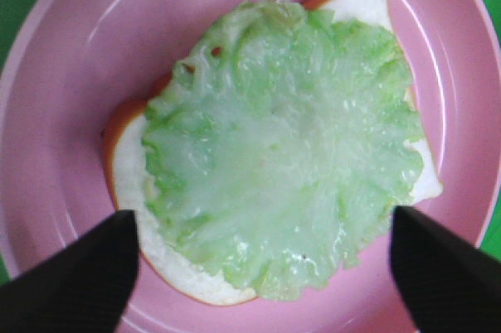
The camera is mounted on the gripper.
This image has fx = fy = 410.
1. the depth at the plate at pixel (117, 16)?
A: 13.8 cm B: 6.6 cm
A
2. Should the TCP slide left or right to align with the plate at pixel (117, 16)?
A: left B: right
A
